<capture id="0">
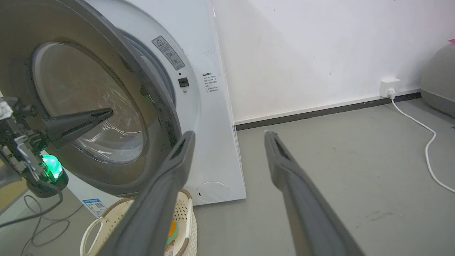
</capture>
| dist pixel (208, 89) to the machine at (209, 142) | 16 centimetres |
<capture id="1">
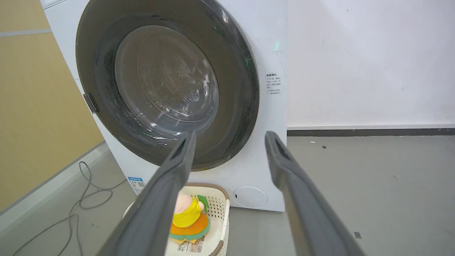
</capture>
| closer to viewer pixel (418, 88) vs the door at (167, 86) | the door at (167, 86) |
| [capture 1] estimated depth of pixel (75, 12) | 41 centimetres |
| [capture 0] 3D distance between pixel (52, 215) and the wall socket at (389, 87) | 188 centimetres |
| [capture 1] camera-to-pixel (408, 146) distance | 80 centimetres |
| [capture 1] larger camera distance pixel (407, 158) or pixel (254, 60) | pixel (407, 158) |
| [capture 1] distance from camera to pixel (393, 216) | 54 centimetres |
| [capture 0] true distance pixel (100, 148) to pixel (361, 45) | 120 centimetres |
